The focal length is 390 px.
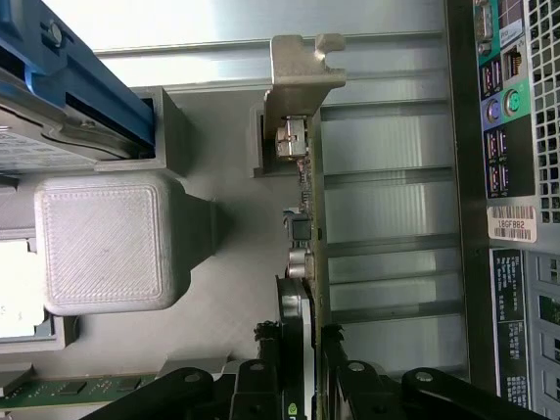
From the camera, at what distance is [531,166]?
17.5 cm

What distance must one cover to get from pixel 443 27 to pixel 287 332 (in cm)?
19.6

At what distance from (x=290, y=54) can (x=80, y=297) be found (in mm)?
78

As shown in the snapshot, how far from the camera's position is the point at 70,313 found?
0.251ft

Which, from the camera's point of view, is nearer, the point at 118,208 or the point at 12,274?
the point at 118,208

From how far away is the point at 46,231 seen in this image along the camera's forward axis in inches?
2.95

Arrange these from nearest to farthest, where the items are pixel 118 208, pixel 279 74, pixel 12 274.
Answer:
pixel 118 208 → pixel 279 74 → pixel 12 274

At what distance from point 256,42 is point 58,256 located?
18.4cm

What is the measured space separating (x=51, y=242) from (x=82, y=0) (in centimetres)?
20.6

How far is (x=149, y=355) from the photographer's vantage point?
213 millimetres

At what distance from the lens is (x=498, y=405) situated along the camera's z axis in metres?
0.09

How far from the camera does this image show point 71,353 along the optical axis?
0.690 ft

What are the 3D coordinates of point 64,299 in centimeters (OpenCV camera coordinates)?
(-4.3, 1.8, 7.5)

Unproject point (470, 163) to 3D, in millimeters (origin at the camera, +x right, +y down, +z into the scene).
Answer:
(104, -25, 210)

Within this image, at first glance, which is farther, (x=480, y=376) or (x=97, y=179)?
(x=480, y=376)

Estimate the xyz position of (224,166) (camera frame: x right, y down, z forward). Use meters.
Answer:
(-0.031, -0.024, 0.218)

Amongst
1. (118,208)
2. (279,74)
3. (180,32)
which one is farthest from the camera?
(180,32)

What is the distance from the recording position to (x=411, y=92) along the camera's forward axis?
0.739 feet

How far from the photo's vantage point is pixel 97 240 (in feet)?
0.25

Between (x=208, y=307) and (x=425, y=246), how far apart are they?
0.428 ft

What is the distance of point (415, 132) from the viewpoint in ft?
0.74

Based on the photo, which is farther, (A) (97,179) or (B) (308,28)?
(B) (308,28)
